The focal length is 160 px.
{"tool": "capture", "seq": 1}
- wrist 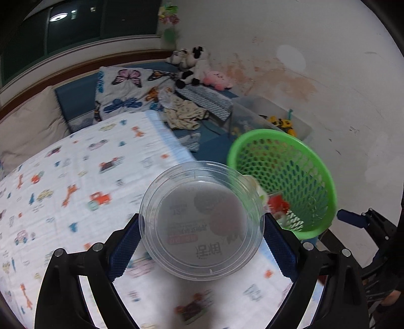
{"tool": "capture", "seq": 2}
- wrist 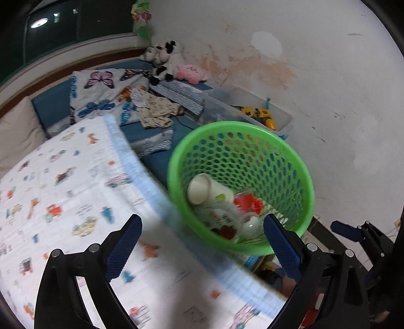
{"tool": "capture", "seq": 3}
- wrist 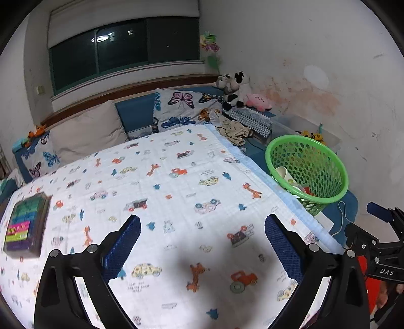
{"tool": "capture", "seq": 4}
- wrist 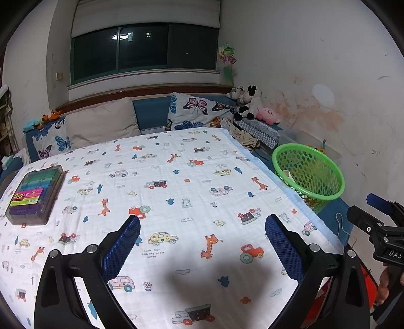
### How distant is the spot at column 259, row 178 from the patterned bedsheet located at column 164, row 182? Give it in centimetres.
24.5 cm

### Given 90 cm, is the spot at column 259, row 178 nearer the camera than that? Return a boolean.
true

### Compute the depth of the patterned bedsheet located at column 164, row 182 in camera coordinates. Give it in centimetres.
36.4 cm

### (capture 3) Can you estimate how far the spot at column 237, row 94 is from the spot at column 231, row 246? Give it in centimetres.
131.2 cm

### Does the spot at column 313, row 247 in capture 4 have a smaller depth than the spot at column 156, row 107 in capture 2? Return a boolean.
true

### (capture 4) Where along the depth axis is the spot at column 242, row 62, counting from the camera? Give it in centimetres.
139.8 cm

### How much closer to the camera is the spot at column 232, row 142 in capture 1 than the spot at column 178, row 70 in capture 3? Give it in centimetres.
77.2 cm

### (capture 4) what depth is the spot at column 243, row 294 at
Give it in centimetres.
16.7 cm

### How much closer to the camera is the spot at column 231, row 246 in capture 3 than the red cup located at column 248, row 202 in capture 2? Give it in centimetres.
13.8 cm

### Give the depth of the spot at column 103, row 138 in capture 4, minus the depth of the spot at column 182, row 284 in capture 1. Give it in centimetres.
80.6 cm

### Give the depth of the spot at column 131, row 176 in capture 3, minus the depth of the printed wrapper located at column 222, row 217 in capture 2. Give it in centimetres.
10.7 cm

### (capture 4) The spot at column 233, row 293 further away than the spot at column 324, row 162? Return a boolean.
false

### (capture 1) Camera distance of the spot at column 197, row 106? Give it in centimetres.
102.0 cm

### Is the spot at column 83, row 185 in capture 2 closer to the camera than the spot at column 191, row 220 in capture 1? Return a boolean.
false

